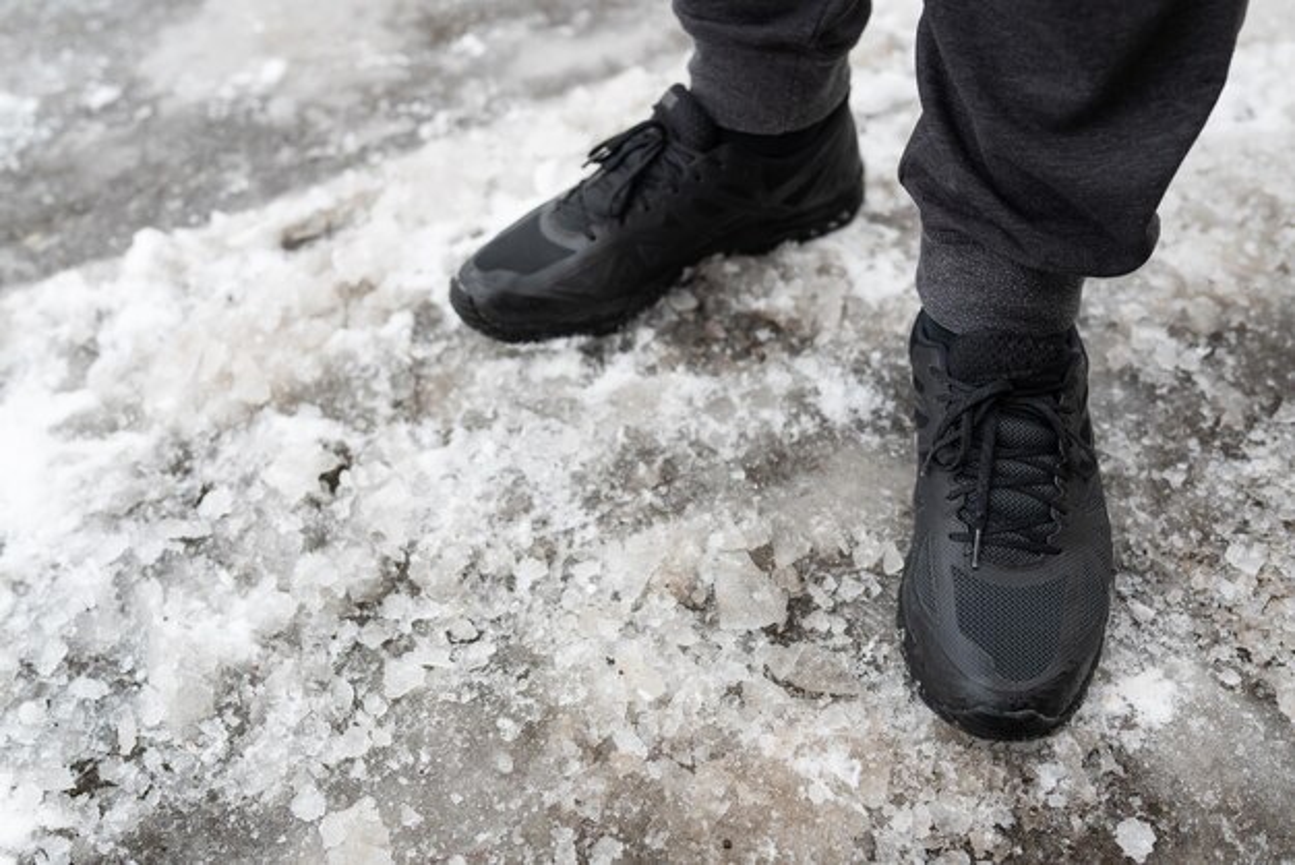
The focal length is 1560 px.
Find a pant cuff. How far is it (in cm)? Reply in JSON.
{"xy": [991, 290], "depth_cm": 91.5}
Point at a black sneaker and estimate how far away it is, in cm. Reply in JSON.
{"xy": [1004, 532], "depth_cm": 92.3}
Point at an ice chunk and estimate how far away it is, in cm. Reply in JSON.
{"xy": [745, 592], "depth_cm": 98.7}
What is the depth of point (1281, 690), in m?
0.93
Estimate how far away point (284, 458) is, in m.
1.08
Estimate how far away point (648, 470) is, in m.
1.06
